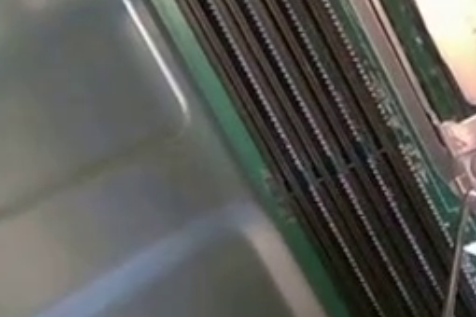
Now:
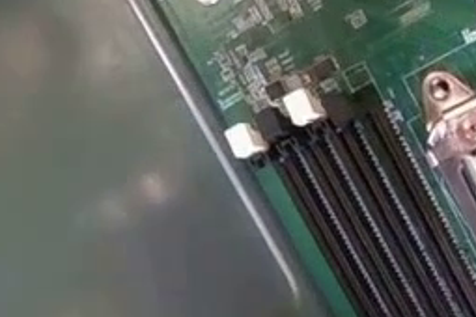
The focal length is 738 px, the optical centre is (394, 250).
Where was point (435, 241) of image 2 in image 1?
[329, 48]
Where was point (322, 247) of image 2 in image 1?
[212, 61]
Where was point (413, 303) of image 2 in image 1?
[310, 122]
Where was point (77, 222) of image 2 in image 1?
out of view
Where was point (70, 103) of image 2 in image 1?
out of view
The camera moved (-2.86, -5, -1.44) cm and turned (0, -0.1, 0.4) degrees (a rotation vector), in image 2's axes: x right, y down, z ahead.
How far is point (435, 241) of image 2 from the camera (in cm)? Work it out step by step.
Same point in image 1: (329, 48)
Lens distortion: small
Without the rotation = (329, 48) rotated by (0, 0.1, -0.4) degrees = (329, 48)
Disparity in y = 48 - 241 = -193 px
Pixels from centre = 48 - 250 = -202 px
Depth = (focal length × move down - pixels from centre × move ahead) / disparity = (738 × (-5) - (-202) × (-1.44)) / (-193) = (-3690 - 290.88) / (-193) = -3980.88 / (-193) = 20.6 cm
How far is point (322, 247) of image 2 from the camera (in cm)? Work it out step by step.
Same point in image 1: (212, 61)
Lens distortion: small
Without the rotation = (212, 61) rotated by (0, 0.1, -0.4) degrees = (212, 62)
Disparity in y = 62 - 247 = -185 px
Pixels from centre = 62 - 250 = -188 px
Depth = (focal length × move down - pixels from centre × move ahead) / disparity = (738 × (-5) - (-188) × (-1.44)) / (-185) = (-3690 - 270.72) / (-185) = -3960.72 / (-185) = 21.4 cm
